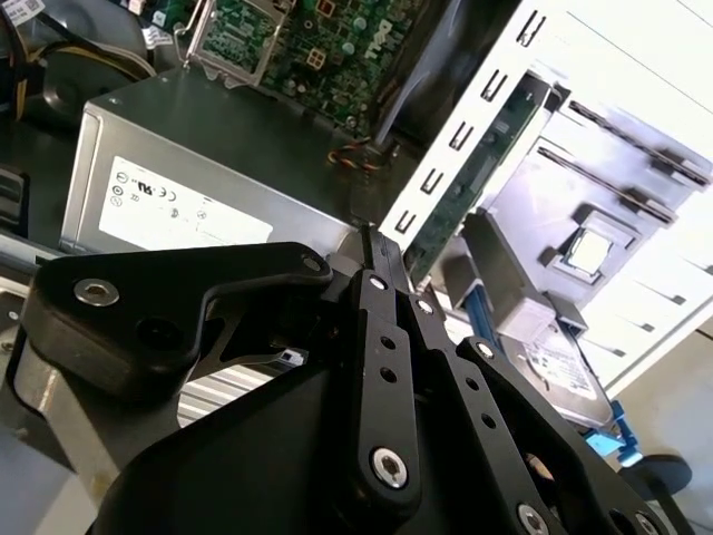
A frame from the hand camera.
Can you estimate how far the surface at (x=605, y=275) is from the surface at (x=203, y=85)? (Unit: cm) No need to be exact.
38
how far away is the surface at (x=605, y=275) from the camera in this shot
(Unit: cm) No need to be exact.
41
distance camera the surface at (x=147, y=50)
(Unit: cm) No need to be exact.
30
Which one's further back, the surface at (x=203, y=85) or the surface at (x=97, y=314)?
surface at (x=203, y=85)
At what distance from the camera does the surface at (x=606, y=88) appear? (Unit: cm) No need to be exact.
33
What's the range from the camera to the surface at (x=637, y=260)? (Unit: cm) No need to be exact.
41
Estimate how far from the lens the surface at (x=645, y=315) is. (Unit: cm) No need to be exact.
44
